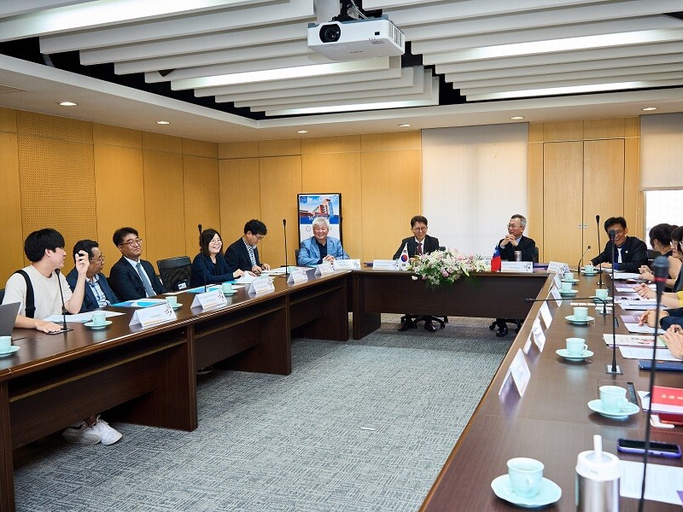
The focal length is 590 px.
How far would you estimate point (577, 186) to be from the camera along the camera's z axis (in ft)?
26.2

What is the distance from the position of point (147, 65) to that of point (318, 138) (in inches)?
168

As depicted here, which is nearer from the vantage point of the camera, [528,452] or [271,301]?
[528,452]

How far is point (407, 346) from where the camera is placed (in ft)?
19.4

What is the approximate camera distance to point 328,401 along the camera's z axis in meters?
4.27

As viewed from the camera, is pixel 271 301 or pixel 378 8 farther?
pixel 271 301

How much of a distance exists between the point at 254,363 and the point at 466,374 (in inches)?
70.4

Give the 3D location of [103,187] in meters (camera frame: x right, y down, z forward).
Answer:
(-2.99, -0.86, 7.51)

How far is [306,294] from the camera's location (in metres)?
5.70

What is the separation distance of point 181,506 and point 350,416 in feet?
4.64

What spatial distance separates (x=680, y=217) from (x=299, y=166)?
5.49 metres

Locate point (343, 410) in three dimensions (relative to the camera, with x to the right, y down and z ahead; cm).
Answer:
(2, 106, 405)

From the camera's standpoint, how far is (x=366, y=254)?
9.20m

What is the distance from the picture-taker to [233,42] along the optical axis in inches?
179

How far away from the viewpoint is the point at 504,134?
825 cm

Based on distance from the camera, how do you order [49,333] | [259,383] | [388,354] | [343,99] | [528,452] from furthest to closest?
[343,99], [388,354], [259,383], [49,333], [528,452]

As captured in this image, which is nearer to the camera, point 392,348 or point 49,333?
point 49,333

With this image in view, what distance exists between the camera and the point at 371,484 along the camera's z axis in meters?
2.95

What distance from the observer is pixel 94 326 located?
328 cm

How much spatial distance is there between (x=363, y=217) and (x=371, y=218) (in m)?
0.14

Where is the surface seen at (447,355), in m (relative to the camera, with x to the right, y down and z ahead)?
(1.00, 0.93, 5.52)

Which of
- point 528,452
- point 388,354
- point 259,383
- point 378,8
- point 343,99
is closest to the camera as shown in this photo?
point 528,452

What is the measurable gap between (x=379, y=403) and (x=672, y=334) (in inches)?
86.9
